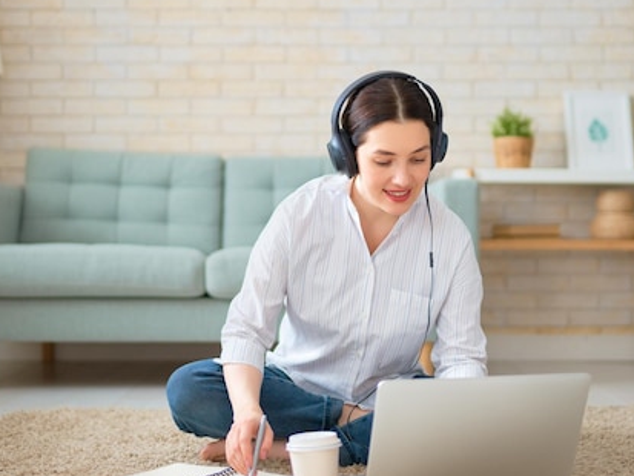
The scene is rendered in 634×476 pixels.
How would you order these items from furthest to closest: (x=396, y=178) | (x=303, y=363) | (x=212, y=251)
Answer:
(x=212, y=251), (x=303, y=363), (x=396, y=178)

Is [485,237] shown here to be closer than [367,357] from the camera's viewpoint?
No

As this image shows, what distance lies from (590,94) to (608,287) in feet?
2.73

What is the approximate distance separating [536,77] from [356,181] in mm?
2503

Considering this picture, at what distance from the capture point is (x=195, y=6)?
13.6 feet

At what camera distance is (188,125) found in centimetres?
415

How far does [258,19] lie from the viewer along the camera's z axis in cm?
415

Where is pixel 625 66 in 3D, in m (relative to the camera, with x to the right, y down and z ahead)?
(1.32, -0.73, 4.16)

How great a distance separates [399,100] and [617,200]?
96.9 inches

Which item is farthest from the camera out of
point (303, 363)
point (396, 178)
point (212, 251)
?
point (212, 251)

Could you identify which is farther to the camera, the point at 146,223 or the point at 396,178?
the point at 146,223

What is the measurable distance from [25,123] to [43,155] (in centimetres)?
32

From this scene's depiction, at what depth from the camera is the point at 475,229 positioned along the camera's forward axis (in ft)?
10.9

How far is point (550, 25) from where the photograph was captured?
4.15 meters

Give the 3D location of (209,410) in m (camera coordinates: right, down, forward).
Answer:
(-0.21, 0.34, 1.93)

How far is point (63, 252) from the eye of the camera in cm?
325

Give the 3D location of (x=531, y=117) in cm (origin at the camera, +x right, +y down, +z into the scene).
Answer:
(92, -52, 418)

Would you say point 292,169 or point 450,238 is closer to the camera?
point 450,238

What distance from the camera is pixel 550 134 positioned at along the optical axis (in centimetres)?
417

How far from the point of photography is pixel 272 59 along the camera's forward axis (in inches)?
164

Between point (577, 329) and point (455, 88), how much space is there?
1162 millimetres

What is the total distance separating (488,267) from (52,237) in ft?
5.91

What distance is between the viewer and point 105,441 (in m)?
2.26
